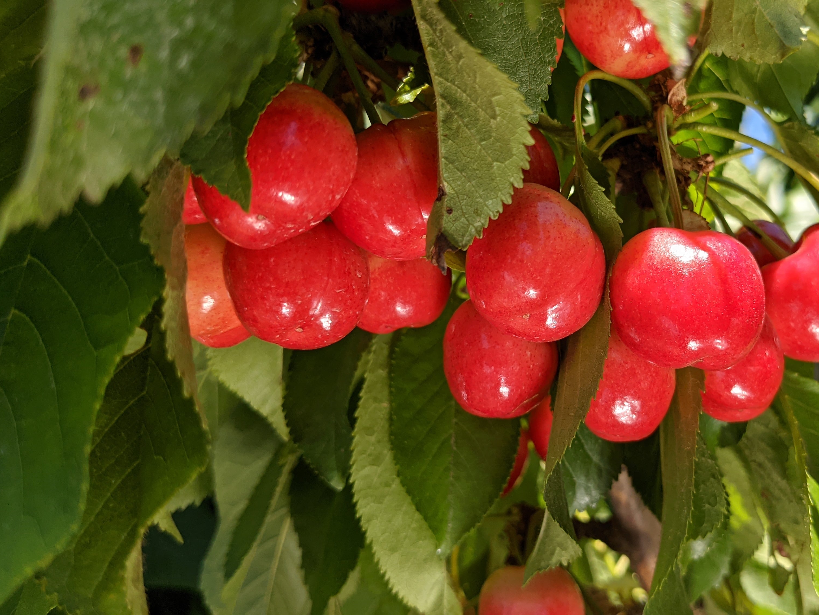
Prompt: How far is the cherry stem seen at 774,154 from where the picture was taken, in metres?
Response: Approx. 0.150 m

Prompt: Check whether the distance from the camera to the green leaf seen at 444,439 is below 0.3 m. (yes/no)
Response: Yes

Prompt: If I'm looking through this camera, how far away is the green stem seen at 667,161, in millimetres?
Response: Approx. 135 mm

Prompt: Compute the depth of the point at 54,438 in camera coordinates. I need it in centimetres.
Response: Approx. 9.1 cm

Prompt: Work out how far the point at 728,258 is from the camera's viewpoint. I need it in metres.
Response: Approx. 0.118 m

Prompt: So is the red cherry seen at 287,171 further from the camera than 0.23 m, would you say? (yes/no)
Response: No

